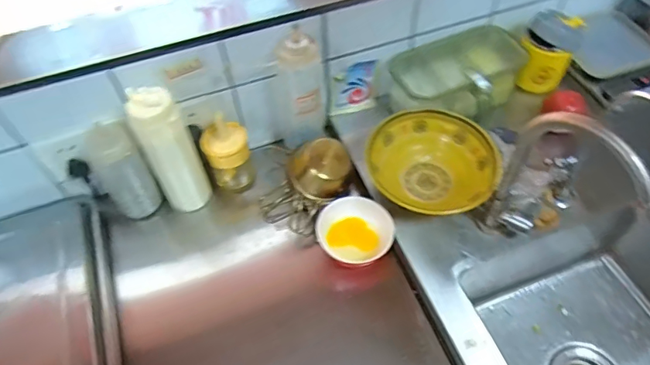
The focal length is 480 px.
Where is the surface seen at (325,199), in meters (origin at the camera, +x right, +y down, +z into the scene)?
(0.001, 0.025, 0.712)

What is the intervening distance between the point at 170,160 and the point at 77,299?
0.226m

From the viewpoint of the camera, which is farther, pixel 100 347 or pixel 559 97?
pixel 559 97

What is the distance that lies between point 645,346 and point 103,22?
0.975 metres

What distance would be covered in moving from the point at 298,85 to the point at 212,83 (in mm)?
126

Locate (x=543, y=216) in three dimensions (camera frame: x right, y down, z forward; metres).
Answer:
(0.317, 0.049, 0.690)

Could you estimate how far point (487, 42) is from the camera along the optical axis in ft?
2.675

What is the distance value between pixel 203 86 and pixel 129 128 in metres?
0.125

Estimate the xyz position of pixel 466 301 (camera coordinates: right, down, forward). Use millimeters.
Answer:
(184, 156, 619)

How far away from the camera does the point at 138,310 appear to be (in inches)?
25.71

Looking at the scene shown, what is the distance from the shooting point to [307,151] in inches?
27.68

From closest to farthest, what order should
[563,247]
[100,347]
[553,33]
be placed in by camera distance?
[100,347] < [553,33] < [563,247]

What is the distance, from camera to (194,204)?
76.4cm

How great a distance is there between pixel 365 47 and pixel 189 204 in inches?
14.77

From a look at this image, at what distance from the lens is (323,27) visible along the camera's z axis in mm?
694

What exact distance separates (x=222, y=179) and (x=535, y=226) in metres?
0.483

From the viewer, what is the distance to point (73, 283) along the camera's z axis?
0.658 metres

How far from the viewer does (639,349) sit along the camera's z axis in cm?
76.7

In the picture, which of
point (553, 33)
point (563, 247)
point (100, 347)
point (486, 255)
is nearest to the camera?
point (100, 347)

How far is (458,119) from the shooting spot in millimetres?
723

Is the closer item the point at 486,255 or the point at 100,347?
the point at 100,347

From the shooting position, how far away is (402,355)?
0.631m

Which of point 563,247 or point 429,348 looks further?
point 563,247
